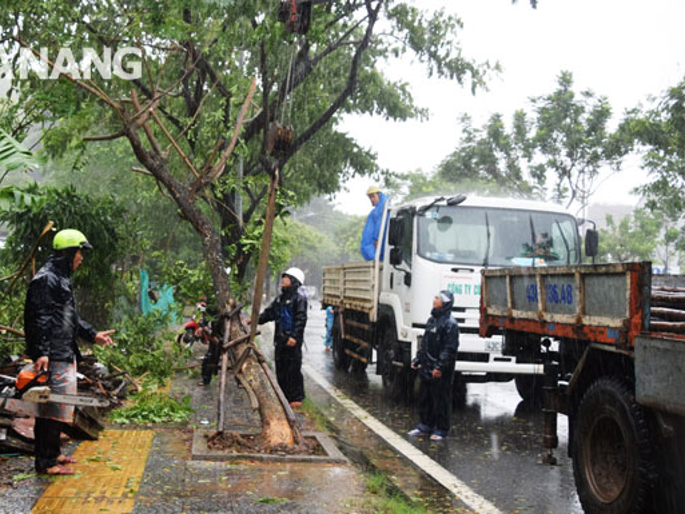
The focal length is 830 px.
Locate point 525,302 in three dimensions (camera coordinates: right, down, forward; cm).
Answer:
(163, 41, 743)

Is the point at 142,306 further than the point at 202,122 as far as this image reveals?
Yes

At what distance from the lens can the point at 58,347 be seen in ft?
20.7

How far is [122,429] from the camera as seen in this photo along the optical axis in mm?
8290

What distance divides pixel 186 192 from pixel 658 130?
1685 cm

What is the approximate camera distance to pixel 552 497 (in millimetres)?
6720

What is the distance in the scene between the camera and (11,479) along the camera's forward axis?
19.5 feet

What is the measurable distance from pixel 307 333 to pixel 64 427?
67.6 ft

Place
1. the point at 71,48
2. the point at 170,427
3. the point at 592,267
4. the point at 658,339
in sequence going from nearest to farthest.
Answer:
the point at 658,339, the point at 592,267, the point at 170,427, the point at 71,48

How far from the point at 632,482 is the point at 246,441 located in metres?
3.67

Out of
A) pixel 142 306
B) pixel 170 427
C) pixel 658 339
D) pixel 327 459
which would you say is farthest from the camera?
pixel 142 306

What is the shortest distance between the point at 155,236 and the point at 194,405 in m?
24.3

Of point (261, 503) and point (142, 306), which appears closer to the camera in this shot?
point (261, 503)

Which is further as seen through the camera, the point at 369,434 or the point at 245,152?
the point at 245,152

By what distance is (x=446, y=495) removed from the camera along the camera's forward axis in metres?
6.66

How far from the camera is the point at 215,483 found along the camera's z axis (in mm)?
6090

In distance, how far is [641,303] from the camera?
206 inches

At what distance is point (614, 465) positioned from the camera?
5.70 metres

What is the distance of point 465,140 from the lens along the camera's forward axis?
37166 millimetres

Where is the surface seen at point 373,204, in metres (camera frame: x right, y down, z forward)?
(0.50, -0.84, 13.43)

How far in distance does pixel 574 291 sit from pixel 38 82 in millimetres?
10791

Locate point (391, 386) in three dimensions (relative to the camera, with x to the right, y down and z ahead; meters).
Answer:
(0.72, 1.90, 12.20)

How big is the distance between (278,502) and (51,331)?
216cm
